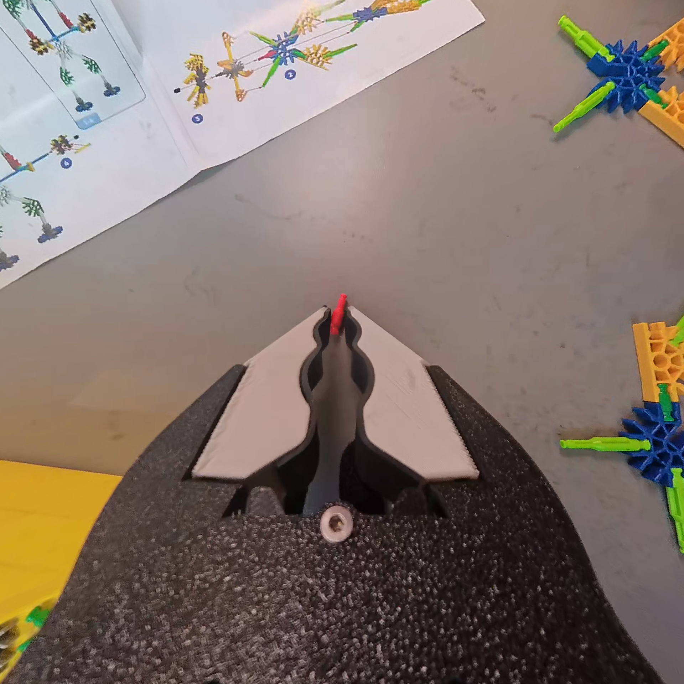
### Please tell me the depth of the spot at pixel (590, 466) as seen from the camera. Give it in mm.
138

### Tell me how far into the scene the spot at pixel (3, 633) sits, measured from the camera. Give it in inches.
5.4

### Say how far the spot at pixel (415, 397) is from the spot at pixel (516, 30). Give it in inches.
8.9

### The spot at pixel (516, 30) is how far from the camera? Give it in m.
0.166

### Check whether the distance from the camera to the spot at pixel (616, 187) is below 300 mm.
yes

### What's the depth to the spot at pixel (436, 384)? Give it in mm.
90

